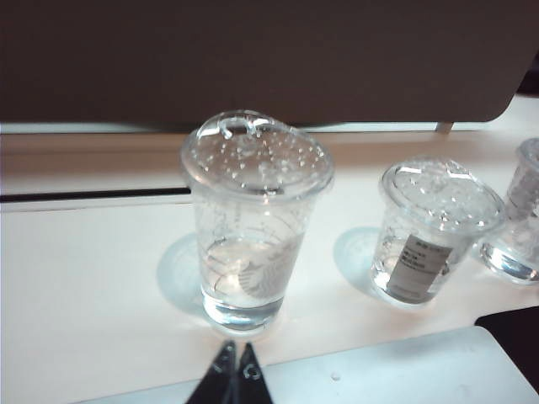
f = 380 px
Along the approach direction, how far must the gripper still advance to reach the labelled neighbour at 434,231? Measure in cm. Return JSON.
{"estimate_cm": 16.9}
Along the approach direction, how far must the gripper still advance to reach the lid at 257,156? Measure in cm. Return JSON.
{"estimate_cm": 15.1}
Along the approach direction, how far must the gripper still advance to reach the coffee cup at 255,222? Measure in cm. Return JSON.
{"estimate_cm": 12.2}
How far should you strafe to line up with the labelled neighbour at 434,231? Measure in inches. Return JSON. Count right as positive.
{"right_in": 4.8}
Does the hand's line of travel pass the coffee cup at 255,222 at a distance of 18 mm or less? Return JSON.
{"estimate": false}
